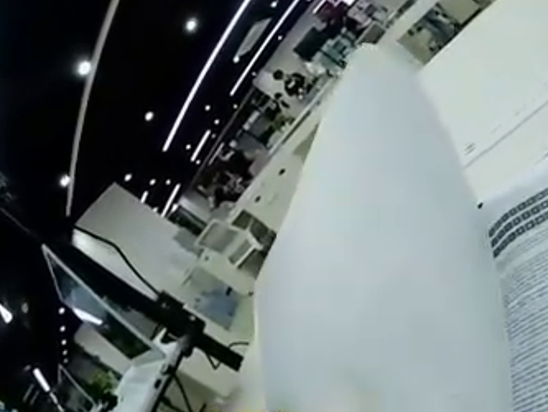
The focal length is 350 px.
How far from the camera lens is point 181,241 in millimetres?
3861

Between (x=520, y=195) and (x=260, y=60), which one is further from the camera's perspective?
(x=260, y=60)

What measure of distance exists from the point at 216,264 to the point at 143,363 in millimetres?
3025

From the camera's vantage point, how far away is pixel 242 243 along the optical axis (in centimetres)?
329.5

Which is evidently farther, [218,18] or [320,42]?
[320,42]

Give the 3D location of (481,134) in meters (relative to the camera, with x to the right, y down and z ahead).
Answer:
(0.258, -0.100, 0.377)

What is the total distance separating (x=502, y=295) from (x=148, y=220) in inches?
192.16

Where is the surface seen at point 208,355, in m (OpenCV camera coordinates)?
(-0.129, 0.288, 0.626)

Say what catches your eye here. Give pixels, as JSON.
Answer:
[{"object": "lifted page", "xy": [382, 274]}]

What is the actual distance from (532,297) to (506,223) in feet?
0.27

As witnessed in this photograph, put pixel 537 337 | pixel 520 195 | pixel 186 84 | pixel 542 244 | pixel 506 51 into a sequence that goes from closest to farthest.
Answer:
pixel 537 337 < pixel 542 244 < pixel 520 195 < pixel 506 51 < pixel 186 84

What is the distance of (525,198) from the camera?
23.2 cm

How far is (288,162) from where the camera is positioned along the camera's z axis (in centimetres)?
270.7

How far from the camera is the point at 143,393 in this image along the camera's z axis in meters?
0.43

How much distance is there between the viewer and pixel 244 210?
313.4 centimetres

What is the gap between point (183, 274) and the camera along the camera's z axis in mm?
4303

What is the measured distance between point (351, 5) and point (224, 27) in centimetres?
183.7

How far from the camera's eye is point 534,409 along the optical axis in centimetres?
11.9
